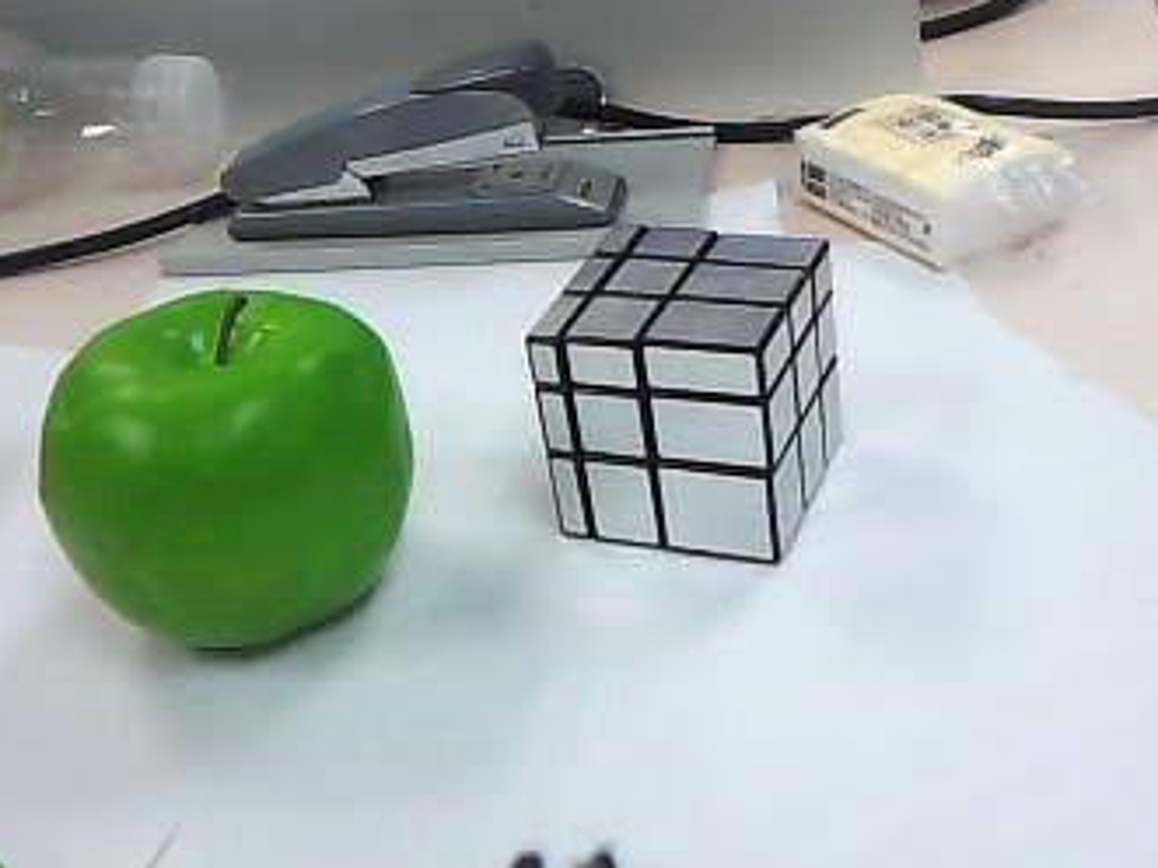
To fit around the apple near (225, 435), the fingers should spread 7.8 centimeters.
In camera coordinates, the apple near (225, 435) has a depth of 33.8 centimeters.
